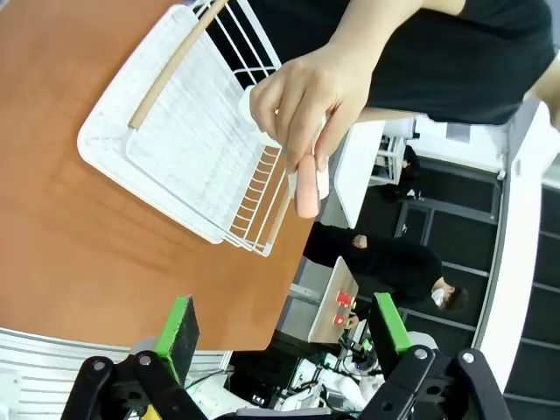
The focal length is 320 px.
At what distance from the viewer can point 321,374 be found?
1.981m

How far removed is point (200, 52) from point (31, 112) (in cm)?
33.6

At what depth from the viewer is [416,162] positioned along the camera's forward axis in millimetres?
4943

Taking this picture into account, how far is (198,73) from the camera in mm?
544

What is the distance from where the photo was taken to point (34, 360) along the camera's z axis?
0.397 metres

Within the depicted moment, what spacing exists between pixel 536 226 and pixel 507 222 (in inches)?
21.99

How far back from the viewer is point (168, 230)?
57.4 centimetres

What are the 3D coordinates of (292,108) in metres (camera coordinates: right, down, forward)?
(0.013, -0.103, 0.297)

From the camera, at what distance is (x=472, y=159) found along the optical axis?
4578 mm

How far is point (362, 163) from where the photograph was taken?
162.1 centimetres

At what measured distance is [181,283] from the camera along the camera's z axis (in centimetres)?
63.6

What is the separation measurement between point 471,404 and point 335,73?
29.3 centimetres

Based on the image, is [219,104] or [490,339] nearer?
[219,104]

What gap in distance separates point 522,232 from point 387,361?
17.473 feet

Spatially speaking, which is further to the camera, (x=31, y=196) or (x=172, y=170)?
(x=172, y=170)

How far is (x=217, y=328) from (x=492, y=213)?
513.1 centimetres

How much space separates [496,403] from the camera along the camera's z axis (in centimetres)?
7.0

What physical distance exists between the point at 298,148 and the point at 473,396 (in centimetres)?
25.6

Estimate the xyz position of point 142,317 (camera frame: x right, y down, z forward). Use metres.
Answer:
(-0.262, 0.195, 0.547)

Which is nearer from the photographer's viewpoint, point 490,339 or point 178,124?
point 178,124

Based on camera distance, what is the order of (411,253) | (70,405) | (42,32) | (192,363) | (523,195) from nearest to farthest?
(70,405)
(42,32)
(192,363)
(411,253)
(523,195)

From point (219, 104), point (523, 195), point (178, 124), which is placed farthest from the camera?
point (523, 195)

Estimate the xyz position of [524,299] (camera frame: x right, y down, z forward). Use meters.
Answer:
(3.660, 1.265, 3.611)
